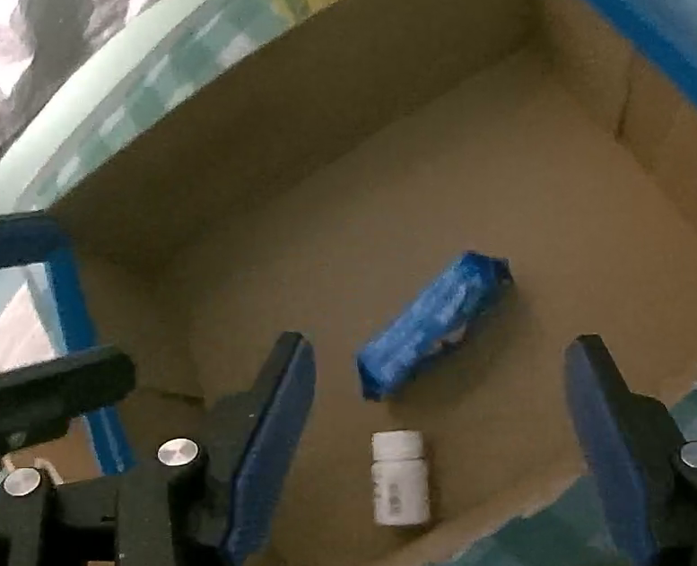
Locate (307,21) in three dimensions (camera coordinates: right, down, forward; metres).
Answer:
(-0.024, -0.127, 0.250)

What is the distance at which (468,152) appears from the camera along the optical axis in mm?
313

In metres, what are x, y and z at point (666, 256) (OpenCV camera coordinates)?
(0.163, -0.010, 0.251)

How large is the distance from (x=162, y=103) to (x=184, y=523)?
407 mm

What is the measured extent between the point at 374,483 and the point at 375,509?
1.4cm

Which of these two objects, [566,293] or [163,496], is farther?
[566,293]

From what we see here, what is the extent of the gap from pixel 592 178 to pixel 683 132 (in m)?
0.073

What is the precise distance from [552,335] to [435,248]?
8.2 cm

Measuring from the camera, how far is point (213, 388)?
32.5 centimetres

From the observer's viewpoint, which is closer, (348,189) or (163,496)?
(163,496)

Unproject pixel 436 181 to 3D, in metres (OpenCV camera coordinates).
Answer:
(0.051, -0.059, 0.317)

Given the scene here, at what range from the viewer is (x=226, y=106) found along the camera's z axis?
0.274 metres

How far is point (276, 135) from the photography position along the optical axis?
30.8cm

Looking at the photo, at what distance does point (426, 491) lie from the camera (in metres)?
0.258

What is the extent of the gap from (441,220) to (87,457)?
0.883ft

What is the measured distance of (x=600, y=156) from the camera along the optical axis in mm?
280

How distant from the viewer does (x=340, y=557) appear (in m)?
0.273

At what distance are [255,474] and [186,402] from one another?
0.244 metres

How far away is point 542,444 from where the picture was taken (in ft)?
0.825

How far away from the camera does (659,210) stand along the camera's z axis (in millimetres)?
258
